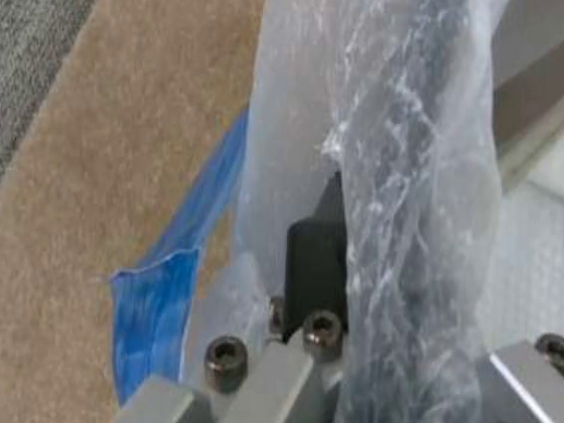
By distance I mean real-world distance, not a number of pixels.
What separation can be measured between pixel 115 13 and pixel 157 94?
72mm

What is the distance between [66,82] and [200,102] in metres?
0.12

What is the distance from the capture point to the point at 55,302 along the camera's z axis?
39.6cm

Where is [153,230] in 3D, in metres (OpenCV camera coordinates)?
(-0.104, 0.012, 0.401)

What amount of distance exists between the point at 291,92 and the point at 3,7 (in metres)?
0.41

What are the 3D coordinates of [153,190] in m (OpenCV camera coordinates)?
(-0.106, -0.013, 0.407)

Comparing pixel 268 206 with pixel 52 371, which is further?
pixel 52 371

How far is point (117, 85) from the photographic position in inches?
16.78

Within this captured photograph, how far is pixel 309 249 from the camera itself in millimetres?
121

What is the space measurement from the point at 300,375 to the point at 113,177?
14.11 inches

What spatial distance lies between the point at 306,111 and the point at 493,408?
8.3 centimetres

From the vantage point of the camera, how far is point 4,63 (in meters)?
0.44

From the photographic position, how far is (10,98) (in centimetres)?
43.3

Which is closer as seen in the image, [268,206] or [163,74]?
[268,206]

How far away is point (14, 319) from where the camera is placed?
0.40m

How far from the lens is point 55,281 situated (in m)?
0.40

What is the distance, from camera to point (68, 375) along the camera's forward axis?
0.39 m

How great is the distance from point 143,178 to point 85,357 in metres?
0.12

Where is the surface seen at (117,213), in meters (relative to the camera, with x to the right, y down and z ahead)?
(-0.134, 0.002, 0.406)

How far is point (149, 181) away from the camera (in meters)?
0.41
